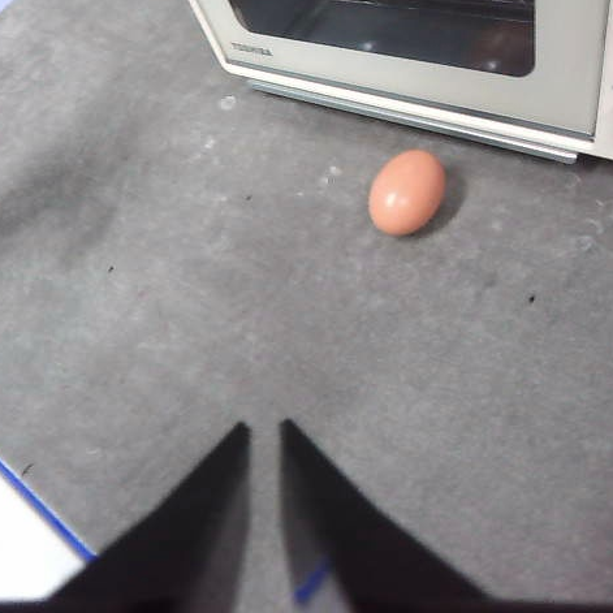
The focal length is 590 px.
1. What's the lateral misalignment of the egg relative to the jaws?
8.7 cm right
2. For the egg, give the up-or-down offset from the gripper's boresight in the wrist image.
0.5 cm up
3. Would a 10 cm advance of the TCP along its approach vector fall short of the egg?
yes
